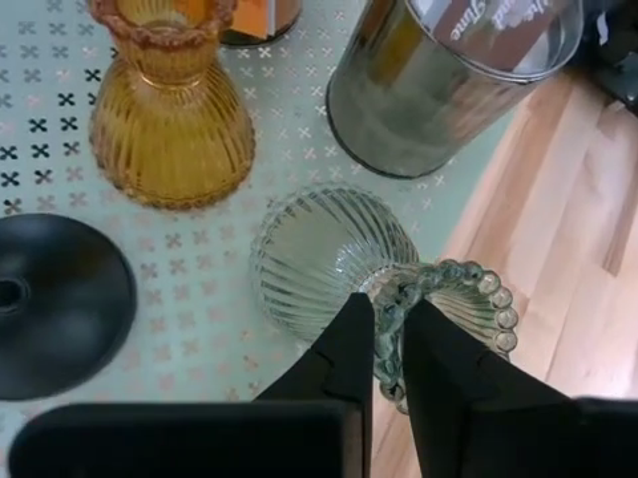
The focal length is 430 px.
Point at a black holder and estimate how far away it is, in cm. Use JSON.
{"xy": [28, 306], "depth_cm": 14.9}
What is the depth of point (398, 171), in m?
0.220
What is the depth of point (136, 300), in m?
0.173
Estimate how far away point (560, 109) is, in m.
0.494
